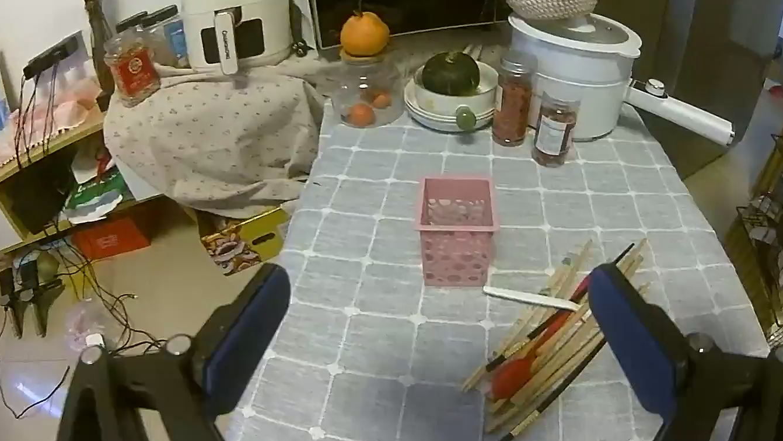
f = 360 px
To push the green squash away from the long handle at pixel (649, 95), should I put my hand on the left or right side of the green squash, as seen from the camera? Right
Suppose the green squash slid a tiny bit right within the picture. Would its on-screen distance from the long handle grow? No
